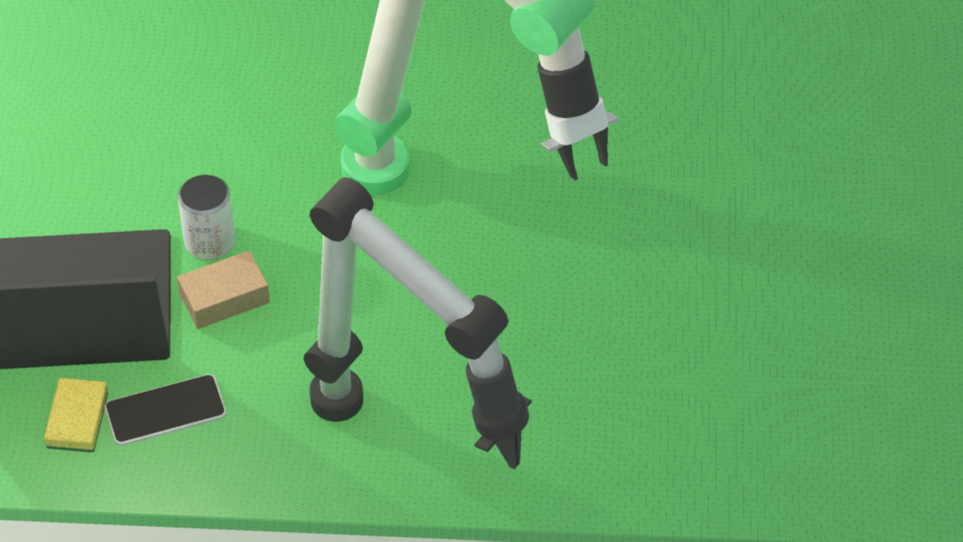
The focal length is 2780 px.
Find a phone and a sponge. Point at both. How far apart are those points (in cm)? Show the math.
Phone: pixel (165, 409), depth ~ 381.1 cm
Sponge: pixel (76, 415), depth ~ 378.5 cm
Offset across the image ~ 11.8 cm
Depth offset = 381.1 - 378.5 = 2.6 cm
Distance = sqrt(offset across the image**2 + depth offset**2) = sqrt(11.8**2 + 2.6**2) = 12.1 cm
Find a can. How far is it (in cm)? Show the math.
Pixel: (207, 217)
Edges: (201, 174), (213, 259)
Span in the image = sqrt((213 - 201)**2 + (259 - 174)**2) = 86 px
Physical span ~ 12.5 cm
Depth = focal length * physical span / span in the image = 2780 * 12.5 / 86 = 404.1 cm
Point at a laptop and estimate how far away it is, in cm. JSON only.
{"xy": [85, 306], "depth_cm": 373.2}
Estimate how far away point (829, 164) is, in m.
4.085
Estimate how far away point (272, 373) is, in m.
3.858
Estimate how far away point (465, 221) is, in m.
4.023
